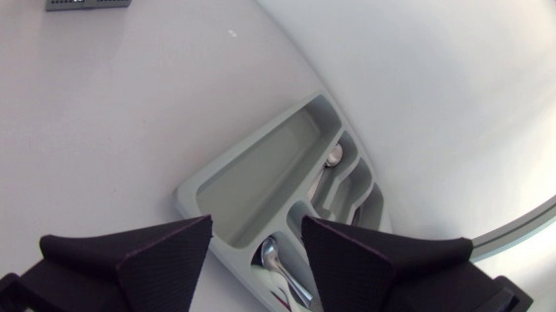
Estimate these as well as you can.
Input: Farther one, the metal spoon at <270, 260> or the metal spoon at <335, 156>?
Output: Farther: the metal spoon at <335, 156>
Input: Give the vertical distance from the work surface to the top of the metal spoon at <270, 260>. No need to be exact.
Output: Its top is 1 in up.
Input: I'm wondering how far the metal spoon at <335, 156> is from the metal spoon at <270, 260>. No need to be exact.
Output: approx 10 in
